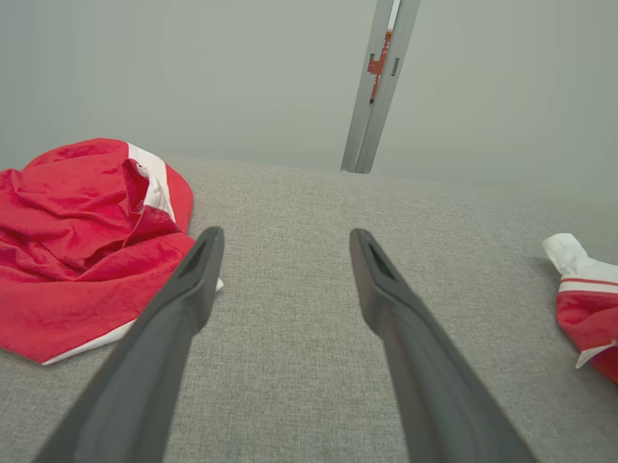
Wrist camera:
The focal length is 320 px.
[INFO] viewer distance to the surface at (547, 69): 26.8 in
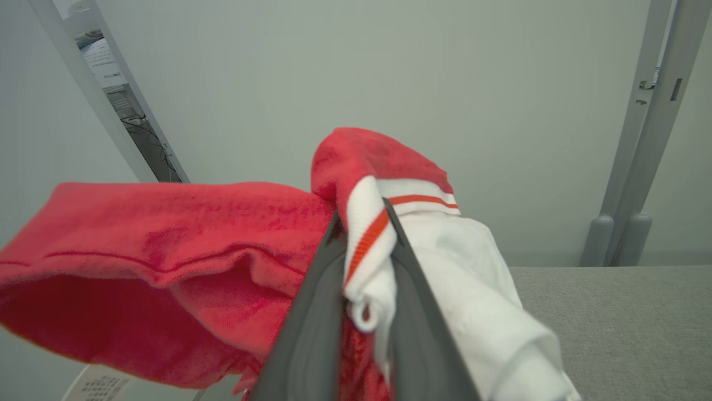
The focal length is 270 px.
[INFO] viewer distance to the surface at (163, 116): 23.7 in
